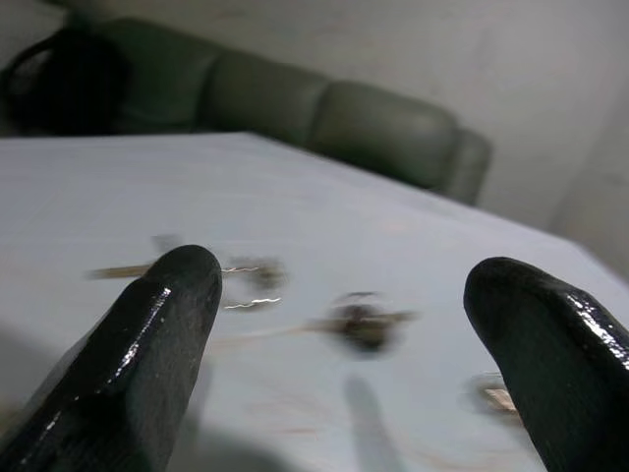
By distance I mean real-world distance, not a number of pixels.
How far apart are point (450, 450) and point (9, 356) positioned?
0.201m

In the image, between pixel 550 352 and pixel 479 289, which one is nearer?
pixel 550 352

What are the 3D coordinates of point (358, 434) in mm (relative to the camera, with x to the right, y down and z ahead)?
(18, 93, 182)

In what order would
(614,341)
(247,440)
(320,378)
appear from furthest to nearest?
(320,378), (247,440), (614,341)

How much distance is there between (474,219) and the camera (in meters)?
0.785

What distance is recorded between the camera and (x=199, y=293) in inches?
3.31

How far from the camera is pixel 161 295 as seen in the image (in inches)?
2.82

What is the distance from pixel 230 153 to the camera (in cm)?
68.9

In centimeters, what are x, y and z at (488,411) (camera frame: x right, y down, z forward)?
(9.5, 10.1, 22.2)

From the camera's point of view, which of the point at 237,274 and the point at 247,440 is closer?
the point at 247,440

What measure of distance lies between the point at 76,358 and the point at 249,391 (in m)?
0.138

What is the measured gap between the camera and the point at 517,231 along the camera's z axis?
779mm

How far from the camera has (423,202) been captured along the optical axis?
0.799 m

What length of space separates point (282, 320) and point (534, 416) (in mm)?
184

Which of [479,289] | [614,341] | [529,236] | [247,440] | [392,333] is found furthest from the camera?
[529,236]

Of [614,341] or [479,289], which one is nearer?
[614,341]

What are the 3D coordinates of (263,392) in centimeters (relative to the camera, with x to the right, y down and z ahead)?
(-2.6, 7.6, 18.8)

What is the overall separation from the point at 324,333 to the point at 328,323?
1.2 cm

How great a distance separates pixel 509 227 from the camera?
78.0 centimetres

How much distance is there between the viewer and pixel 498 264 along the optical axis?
92mm

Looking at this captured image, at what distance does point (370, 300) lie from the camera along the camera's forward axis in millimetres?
302

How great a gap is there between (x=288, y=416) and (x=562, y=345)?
140 mm
